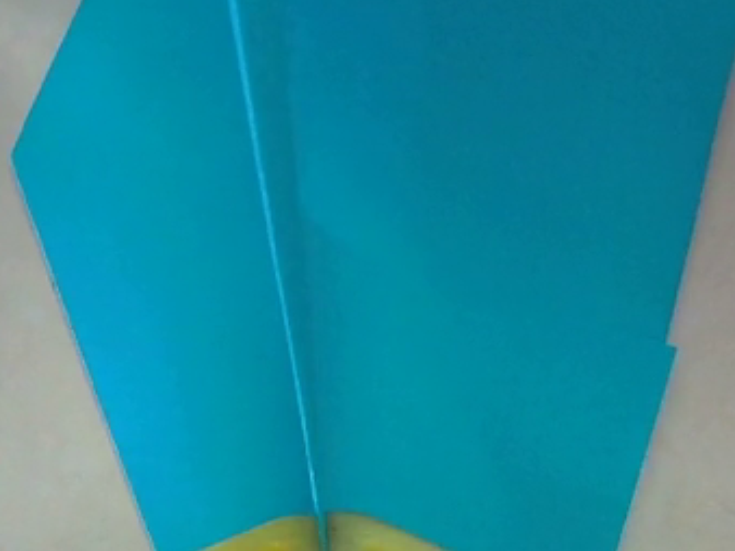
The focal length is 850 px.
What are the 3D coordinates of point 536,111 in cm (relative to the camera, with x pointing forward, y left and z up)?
(11.3, -2.2, 2.1)

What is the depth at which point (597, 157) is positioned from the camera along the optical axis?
0.110 m

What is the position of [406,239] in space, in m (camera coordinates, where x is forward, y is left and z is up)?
(0.111, -0.005, 0.005)

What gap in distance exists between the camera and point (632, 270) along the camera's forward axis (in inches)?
4.14

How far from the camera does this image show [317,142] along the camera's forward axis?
118 millimetres

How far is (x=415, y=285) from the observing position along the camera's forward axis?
4.31 inches

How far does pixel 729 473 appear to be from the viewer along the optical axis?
9.9 centimetres

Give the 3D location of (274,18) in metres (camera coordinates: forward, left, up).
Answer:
(0.125, 0.014, 0.038)

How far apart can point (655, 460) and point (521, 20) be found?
0.195 feet

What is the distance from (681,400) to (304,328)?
46 millimetres

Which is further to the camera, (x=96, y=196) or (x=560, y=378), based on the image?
(x=96, y=196)

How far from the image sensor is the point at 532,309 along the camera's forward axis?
0.106m

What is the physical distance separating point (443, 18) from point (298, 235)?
37 mm

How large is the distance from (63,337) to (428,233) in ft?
0.179

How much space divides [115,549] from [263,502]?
0.070 ft

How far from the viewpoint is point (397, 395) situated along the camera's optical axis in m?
0.106

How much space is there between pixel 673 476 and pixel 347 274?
0.149 feet

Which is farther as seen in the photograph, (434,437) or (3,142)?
(3,142)

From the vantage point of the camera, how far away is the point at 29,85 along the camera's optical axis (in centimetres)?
13.3

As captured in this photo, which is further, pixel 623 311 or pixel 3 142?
pixel 3 142

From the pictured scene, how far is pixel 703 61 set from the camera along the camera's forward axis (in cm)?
11.1
